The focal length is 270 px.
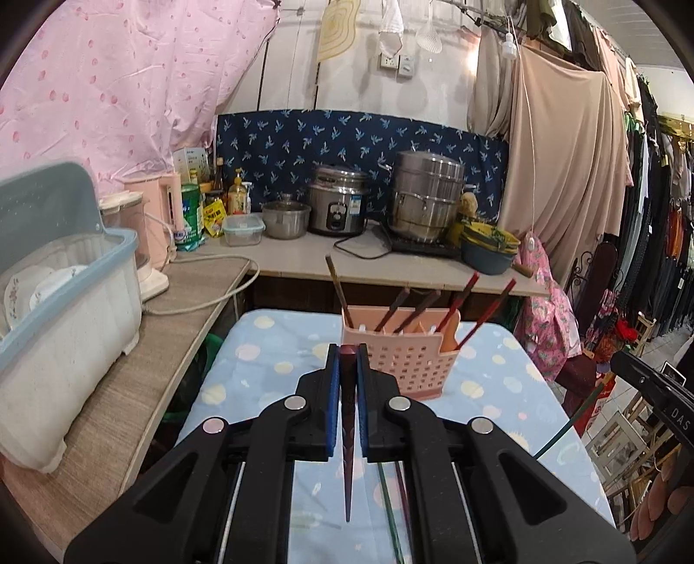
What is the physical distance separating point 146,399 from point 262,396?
18.9cm

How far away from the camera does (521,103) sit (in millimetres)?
875

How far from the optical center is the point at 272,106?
1.089 m

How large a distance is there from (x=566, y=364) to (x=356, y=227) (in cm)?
113.6

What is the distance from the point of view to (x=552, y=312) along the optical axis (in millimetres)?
893

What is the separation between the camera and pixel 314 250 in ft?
2.925

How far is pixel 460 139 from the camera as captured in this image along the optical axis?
1.097m

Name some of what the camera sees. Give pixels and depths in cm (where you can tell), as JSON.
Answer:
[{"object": "dish rack box", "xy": [65, 295]}, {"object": "dark red chopstick", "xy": [347, 434]}, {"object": "steel steamer pot", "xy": [427, 200], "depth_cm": 85.6}, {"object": "counter", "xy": [304, 256], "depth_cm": 83.0}, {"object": "pink perforated utensil holder", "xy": [406, 362], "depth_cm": 37.3}, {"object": "rice cooker", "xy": [338, 202], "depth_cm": 95.4}]

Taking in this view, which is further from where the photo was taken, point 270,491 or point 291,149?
point 291,149

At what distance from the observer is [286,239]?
3.132ft

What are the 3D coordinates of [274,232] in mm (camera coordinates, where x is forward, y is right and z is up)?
(938, -266, 178)

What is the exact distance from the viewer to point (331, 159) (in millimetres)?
1142

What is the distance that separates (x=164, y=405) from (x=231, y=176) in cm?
101.3

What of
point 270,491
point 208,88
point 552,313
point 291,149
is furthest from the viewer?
point 291,149

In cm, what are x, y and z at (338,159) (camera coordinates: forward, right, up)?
(114.2, -4.0, 56.1)

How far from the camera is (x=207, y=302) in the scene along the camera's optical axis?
495mm

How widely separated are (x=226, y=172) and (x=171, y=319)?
0.833 m

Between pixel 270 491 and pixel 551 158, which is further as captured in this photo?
pixel 551 158
